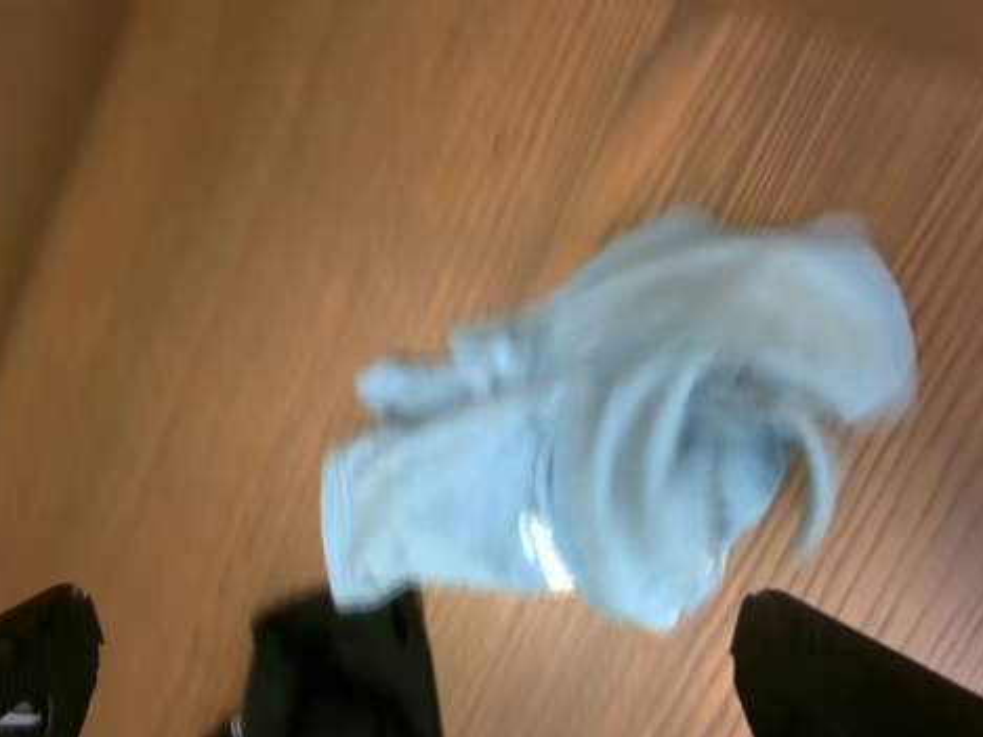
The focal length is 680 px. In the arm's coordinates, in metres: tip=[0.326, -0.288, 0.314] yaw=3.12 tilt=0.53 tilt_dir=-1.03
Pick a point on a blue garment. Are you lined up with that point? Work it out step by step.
Blue garment: at (568, 462)
Where the gripper would land: (574, 451)
Offset right in the picture ≈ -0.003 m
Offset up in the picture ≈ -0.006 m
Picture right, in the arm's axes = (cos(yaw), sin(yaw)) = (cos(3.12), sin(3.12)) = (-1.000, 0.022)
Picture up, in the arm's axes = (-sin(yaw), cos(yaw)) = (-0.022, -1.000)
Move = offset right × picture right + offset up × picture up = -0.003 × (-1.000, 0.022) + (-0.006) × (-0.022, -1.000) = (0.003, 0.006) m
Goal = tip + move = (0.326, -0.288) + (0.003, 0.006) = (0.329, -0.282) m
Distance to move = √(0.003² + 0.006²) = 0.007 m
Lined up (within 0.02 m)? 0.007 < 0.02, so yes
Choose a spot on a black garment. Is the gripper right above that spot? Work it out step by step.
Black garment: at (343, 696)
Where the gripper would land: (574, 451)
Offset right in the picture ≈ -0.141 m
Offset up in the picture ≈ -0.159 m
Picture right, in the arm's axes = (cos(yaw), sin(yaw)) = (cos(3.12), sin(3.12)) = (-1.000, 0.022)
Picture up, in the arm's axes = (-sin(yaw), cos(yaw)) = (-0.022, -1.000)
Move = offset right × picture right + offset up × picture up = -0.141 × (-1.000, 0.022) + (-0.159) × (-0.022, -1.000) = (0.144, 0.156) m
Goal = tip + move = (0.326, -0.288) + (0.144, 0.156) = (0.470, -0.132) m
Distance to move = √(0.144² + 0.156²) = 0.212 m
Lined up (within 0.02 m)? 0.212 ≥ 0.02, so no
